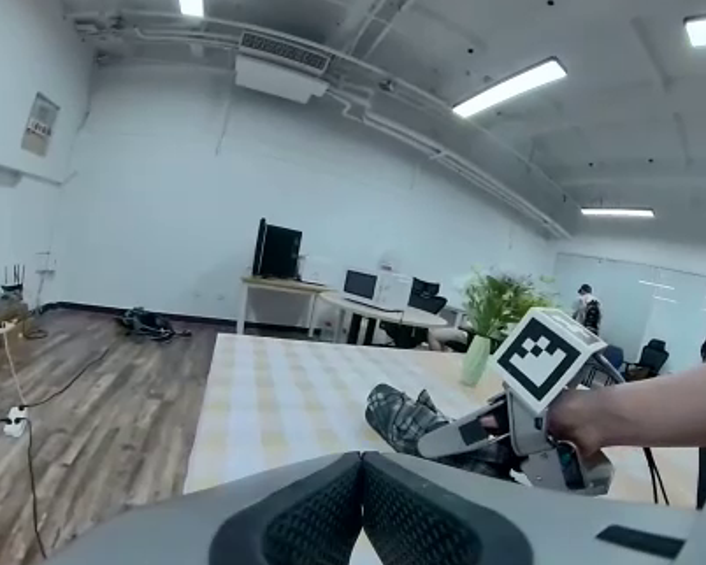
Taking depth into account, the umbrella near [411, 414] and point [364, 113] are 3.81 m apart.
The photo places the umbrella near [411, 414] at a depth of 0.31 m.
Point [571, 248] and point [571, 425] differ in depth, and the closer of them is point [571, 425].
The z-distance from the camera to point [194, 348] is 2.43 m.
From point [485, 390] to point [194, 348] it is 2.72 m.
Between point [190, 148] and point [322, 162], the more distant from the lens is point [322, 162].
